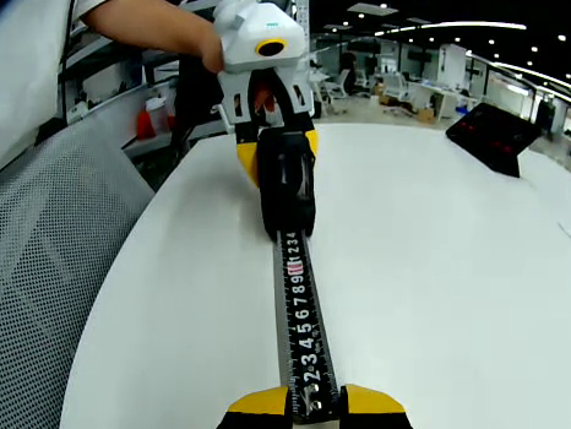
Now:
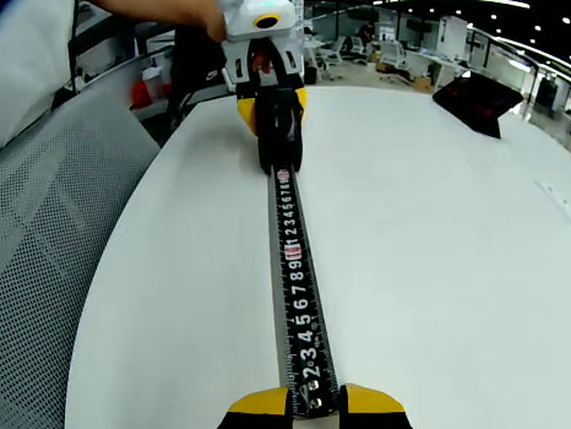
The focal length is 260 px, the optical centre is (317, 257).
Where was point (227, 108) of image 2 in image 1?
[227, 151]
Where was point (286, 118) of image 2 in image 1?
[295, 171]
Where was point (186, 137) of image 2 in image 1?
[183, 182]
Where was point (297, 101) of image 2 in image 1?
[307, 147]
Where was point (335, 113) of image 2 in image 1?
[346, 156]
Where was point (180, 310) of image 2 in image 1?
[173, 414]
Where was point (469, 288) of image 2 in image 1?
[507, 376]
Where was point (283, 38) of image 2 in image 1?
[290, 69]
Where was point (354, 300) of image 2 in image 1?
hidden
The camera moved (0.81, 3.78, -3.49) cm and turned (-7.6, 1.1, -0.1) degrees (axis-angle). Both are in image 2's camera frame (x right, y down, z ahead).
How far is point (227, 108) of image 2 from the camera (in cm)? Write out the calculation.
In image 1: (227, 151)
Lens distortion: too large to triangulate
Depth by eye: about 43.5 cm
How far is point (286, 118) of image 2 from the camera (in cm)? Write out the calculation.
In image 1: (295, 171)
Lens distortion: too large to triangulate
Depth by eye: about 22.1 cm
